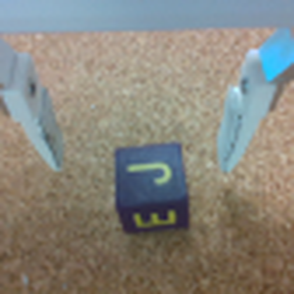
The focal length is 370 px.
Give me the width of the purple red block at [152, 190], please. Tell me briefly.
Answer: Looks like 4 centimetres.
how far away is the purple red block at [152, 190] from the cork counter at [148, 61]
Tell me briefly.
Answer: It's about 13 centimetres.
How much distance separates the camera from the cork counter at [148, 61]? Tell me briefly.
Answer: The camera is 28 centimetres from the cork counter at [148, 61].
